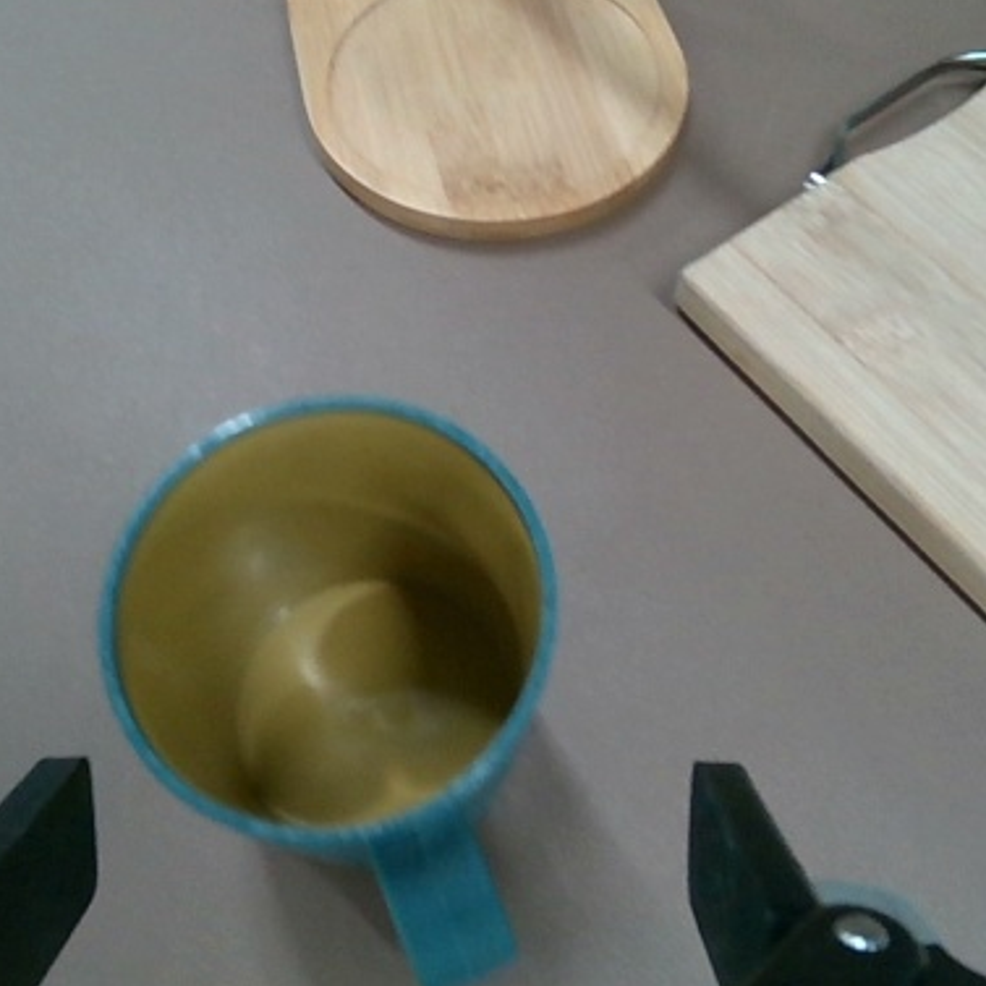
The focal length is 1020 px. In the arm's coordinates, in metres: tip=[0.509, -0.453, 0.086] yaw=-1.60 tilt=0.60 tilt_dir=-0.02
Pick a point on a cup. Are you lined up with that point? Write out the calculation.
Cup: at (328, 623)
Spot straight below the gripper: (392, 820)
Gap right in the image ≈ -0.025 m
Gap up in the image ≈ 0.065 m
Image right, in the arm's axes = (cos(yaw), sin(yaw)) = (cos(-1.60), sin(-1.60)) = (-0.029, -1.000)
Image up, in the arm's axes = (-sin(yaw), cos(yaw)) = (1.000, -0.029)
Move = gap right × image right + gap up × image up = -0.025 × (-0.029, -1.000) + 0.065 × (1.000, -0.029) = (0.066, 0.023) m
New position = tip + move = (0.509, -0.453) + (0.066, 0.023) = (0.575, -0.430) m
Distance to move = √(0.066² + 0.023²) = 0.070 m
Lined up (within 0.02 m)? 0.070 ≥ 0.02, so no
